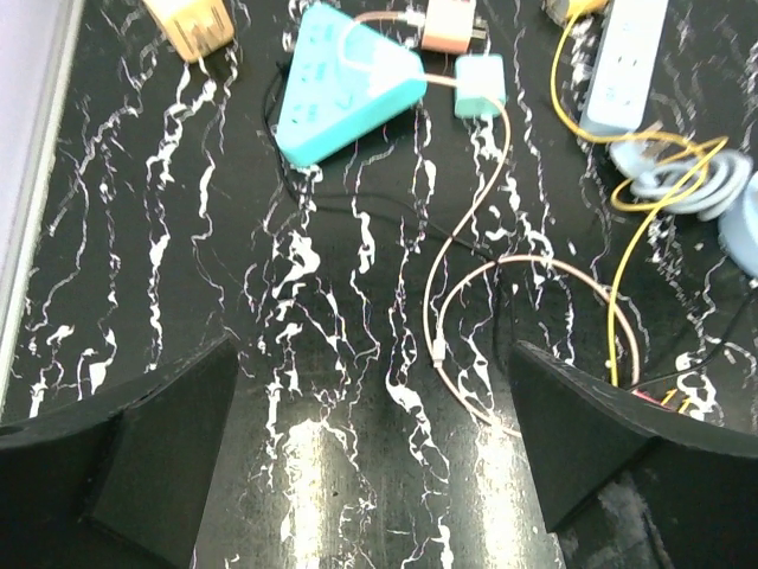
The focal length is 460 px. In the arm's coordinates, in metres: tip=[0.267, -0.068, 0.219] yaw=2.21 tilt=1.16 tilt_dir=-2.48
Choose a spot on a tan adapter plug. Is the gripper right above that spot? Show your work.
Tan adapter plug: at (198, 26)
Spot straight below the gripper: (388, 393)
Gap right in the image: about -0.174 m
Gap up in the image: about 0.317 m
Image right, in the arm's axes = (cos(yaw), sin(yaw)) = (cos(2.21), sin(2.21)) = (-0.597, 0.803)
Image up, in the arm's axes = (-sin(yaw), cos(yaw)) = (-0.803, -0.597)
Move = gap right * image right + gap up * image up = -0.174 * (-0.597, 0.803) + 0.317 * (-0.803, -0.597) = (-0.151, -0.329) m
Target = tip + move = (0.267, -0.068) + (-0.151, -0.329) = (0.116, -0.397) m
Distance to move = sqrt((-0.151)^2 + (-0.329)^2) = 0.362 m
Lined up (within 0.02 m)? 0.362 >= 0.02, so no
